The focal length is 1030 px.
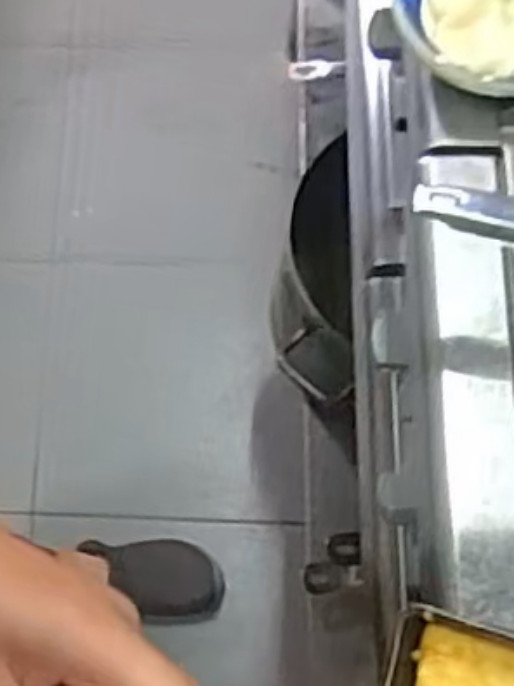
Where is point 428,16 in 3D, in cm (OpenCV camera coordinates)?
(12.0, -23.4, 78.8)

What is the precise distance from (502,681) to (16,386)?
4.760ft

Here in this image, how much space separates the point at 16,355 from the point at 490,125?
41.94 inches

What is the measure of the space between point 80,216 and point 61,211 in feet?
0.12

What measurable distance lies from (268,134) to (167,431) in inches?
20.34

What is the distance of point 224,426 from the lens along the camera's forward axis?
1626 millimetres

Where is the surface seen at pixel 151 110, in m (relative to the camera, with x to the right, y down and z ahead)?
(-0.184, -0.394, 1.785)

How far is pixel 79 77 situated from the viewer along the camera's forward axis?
1804mm

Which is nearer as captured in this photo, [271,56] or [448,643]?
[448,643]

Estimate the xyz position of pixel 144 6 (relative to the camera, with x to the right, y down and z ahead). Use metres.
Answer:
(-0.202, -0.587, 1.849)

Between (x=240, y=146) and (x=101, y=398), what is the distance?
0.48m

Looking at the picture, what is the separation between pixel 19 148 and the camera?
1.79 m

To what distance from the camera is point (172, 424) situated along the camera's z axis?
164.2 cm

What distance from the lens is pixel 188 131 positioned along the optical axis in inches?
69.64

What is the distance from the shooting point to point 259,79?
1.76m

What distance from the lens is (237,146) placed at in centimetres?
175.2

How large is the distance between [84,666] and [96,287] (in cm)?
140.0

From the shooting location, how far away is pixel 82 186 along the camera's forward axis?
1.75 m

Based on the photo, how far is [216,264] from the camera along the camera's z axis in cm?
170.9
